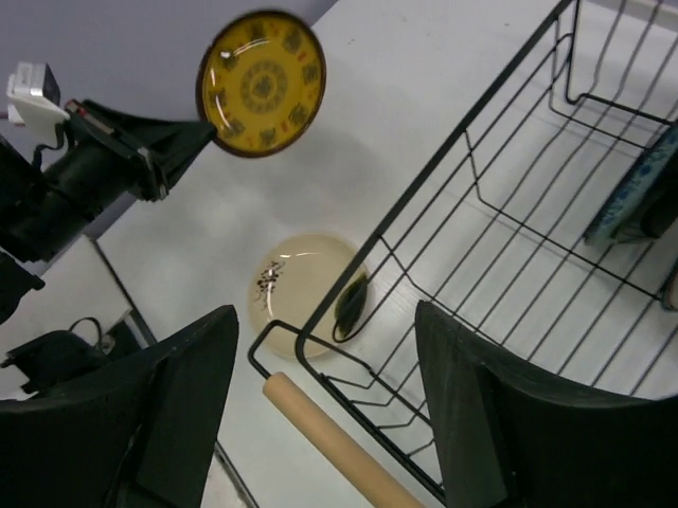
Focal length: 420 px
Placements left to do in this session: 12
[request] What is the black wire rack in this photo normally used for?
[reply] It is normally used to hold washed dishes while they drain and dry.
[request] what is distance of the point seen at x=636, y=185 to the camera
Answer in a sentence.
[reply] The depth of the point seen at x=636, y=185 is 40.8 cm.
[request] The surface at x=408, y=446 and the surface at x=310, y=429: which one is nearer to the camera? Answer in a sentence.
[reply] Out of the surface at x=408, y=446 and the surface at x=310, y=429, closest to the camera is the surface at x=310, y=429.
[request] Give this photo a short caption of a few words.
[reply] Robot arm holding a yellow plate
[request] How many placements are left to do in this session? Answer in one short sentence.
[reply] There are 12 placements left to do.
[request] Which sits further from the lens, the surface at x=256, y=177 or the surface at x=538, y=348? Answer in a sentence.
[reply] Seen from the camera, of the surface at x=538, y=348 and the surface at x=256, y=177 the further one is the surface at x=256, y=177.
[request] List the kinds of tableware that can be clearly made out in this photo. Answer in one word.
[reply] Plates
